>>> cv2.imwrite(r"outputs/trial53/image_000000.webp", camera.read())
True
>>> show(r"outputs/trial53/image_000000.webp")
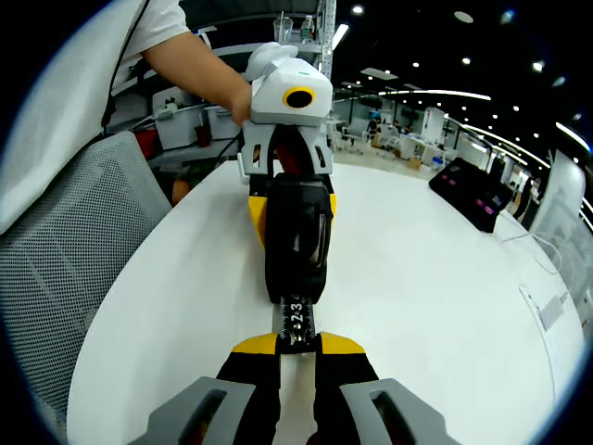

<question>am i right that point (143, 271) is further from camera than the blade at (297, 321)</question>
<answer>Yes.</answer>
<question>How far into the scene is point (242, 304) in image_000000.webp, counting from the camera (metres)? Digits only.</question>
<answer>0.156</answer>
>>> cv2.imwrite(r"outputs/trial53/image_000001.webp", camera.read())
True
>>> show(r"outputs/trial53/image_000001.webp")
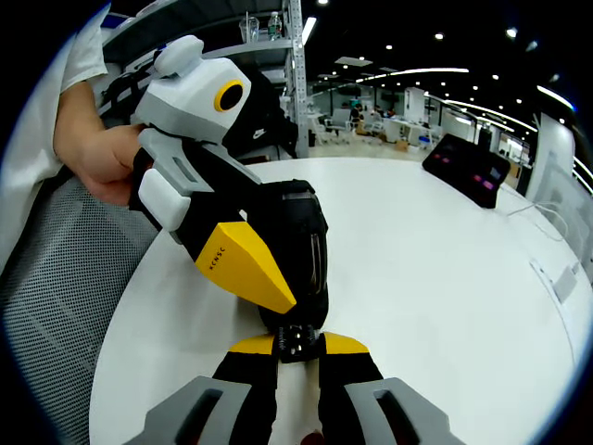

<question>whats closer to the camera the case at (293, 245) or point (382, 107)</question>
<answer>case at (293, 245)</answer>
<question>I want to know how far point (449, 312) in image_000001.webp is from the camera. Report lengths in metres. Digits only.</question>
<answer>0.127</answer>
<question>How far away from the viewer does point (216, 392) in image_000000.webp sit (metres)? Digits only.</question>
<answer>0.044</answer>
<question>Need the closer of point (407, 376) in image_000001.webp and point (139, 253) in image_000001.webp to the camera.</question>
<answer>point (407, 376) in image_000001.webp</answer>
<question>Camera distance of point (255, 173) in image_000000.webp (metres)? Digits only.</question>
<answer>0.174</answer>
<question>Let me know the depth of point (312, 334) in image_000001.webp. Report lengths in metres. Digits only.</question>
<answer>0.115</answer>
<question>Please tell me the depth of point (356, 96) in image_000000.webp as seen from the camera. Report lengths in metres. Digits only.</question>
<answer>4.358</answer>
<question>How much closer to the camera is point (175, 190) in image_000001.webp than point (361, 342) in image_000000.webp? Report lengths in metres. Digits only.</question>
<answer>0.057</answer>
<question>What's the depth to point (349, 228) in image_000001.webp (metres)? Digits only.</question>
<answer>0.237</answer>
